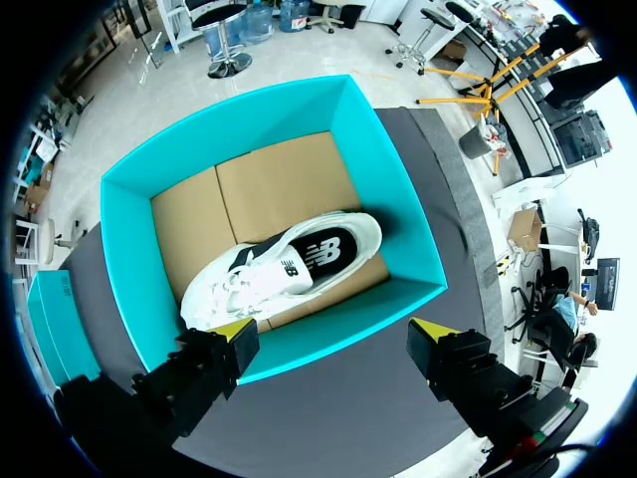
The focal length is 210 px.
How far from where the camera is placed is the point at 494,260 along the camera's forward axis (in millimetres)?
416

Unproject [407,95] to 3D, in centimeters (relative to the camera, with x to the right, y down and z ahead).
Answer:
(60.6, -124.3, 133.1)

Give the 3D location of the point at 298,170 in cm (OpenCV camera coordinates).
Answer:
(-5.9, -12.0, 32.1)

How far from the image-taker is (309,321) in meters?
0.28

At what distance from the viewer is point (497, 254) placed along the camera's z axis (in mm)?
1393

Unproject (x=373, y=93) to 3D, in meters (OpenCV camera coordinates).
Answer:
(0.299, -1.155, 1.266)

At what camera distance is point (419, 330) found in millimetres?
92

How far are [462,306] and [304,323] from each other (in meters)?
0.34

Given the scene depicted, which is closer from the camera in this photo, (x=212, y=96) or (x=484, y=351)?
(x=484, y=351)

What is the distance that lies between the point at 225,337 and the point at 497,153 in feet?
6.26

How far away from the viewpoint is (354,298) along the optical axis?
1.027ft

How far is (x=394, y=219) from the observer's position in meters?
0.27

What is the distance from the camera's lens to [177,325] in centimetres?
24.4

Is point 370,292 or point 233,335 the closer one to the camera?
point 233,335

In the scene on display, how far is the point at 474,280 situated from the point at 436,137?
339 mm

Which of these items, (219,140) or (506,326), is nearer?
(219,140)

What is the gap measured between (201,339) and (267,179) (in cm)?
28.8

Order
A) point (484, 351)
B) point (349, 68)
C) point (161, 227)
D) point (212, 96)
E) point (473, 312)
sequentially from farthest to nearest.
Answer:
1. point (349, 68)
2. point (212, 96)
3. point (473, 312)
4. point (161, 227)
5. point (484, 351)

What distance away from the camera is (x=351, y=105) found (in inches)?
9.24

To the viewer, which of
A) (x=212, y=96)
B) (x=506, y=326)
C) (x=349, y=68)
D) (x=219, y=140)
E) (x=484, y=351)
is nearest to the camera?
(x=484, y=351)

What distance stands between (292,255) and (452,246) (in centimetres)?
32.8

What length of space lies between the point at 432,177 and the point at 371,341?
1.116 ft

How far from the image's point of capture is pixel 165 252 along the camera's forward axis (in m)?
0.27
